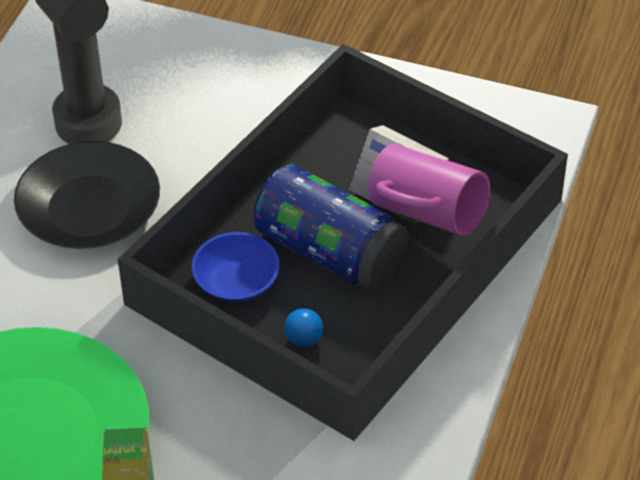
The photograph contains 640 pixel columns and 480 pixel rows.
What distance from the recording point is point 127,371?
1.843 m

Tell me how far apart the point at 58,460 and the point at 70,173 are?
38.6 centimetres

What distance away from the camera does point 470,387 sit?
6.071ft

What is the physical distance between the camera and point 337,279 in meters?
1.941

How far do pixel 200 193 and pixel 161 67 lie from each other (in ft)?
0.934

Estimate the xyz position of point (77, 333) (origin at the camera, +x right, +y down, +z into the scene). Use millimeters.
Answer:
(-251, 97, 1875)

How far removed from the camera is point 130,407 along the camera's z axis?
181.8 cm

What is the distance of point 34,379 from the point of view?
1856 millimetres

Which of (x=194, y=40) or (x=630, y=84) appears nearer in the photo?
(x=194, y=40)

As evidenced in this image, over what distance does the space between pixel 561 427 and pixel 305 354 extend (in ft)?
3.335

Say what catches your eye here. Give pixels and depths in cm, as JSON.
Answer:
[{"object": "plate", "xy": [86, 194], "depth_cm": 202.4}, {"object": "jar", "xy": [330, 227], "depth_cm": 189.0}]

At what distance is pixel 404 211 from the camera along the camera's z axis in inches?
74.93

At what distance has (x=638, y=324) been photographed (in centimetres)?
293.1

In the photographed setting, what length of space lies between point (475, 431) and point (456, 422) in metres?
0.022

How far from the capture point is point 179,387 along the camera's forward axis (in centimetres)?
185.3

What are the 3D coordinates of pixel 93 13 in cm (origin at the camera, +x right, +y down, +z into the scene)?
(-24.3, -24.3, 194.2)

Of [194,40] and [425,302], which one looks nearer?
[425,302]

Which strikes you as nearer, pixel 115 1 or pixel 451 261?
pixel 451 261
